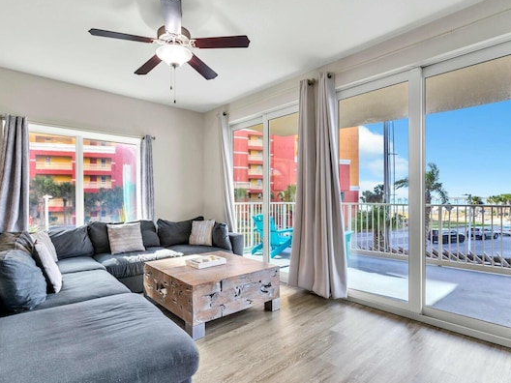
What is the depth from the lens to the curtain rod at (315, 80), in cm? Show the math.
Edge pixels: (306, 81), (334, 73)
Physical span across the line of sight ~ 33.6 cm
Span in pixels = sqrt((334 - 306)**2 + (81 - 73)**2) = 29 px
Focal length ~ 290 px
Distance = focal length * physical span / span in pixels = 290 * 33.6 / 29 = 336.0 cm
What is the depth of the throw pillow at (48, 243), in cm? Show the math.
Edge pixels: (40, 230), (55, 262)
Physical span across the line of sight ~ 36.7 cm
Span in pixels = sqrt((55 - 40)**2 + (262 - 230)**2) = 35 px
Distance = focal length * physical span / span in pixels = 290 * 36.7 / 35 = 304.1 cm
